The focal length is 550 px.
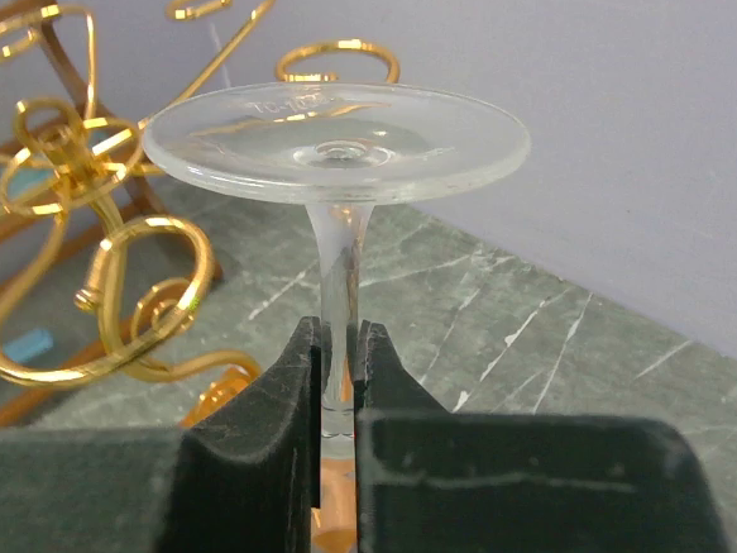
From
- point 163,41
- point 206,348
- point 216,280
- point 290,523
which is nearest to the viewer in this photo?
point 290,523

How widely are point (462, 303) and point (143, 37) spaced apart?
1.640 feet

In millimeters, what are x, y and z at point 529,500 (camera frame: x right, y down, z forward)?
(9, 13, 31)

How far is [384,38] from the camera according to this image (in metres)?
0.515

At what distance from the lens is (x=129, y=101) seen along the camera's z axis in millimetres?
681

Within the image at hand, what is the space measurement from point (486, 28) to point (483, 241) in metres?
0.224

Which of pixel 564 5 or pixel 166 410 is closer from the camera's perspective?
pixel 564 5

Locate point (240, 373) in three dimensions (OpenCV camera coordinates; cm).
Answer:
(-11.4, 8.7, 49.3)

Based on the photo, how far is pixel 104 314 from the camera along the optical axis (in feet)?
0.782

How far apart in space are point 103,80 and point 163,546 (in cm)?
72.9

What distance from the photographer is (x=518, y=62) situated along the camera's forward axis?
42.9 cm

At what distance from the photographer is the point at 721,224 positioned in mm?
396

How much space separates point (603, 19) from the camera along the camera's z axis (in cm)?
36.3

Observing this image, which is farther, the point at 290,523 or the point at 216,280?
the point at 216,280

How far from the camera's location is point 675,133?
1.240 feet

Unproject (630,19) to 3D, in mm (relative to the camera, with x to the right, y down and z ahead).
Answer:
(171, -167, 351)

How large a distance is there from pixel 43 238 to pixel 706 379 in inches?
27.40

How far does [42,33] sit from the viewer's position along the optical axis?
49.4 cm

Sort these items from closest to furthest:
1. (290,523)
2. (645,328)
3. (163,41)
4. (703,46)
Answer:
(290,523) → (703,46) → (645,328) → (163,41)

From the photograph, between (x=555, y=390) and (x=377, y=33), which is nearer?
(x=555, y=390)

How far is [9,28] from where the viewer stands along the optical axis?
436 mm

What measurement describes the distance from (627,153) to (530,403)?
0.699 feet

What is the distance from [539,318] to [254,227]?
34.1 centimetres
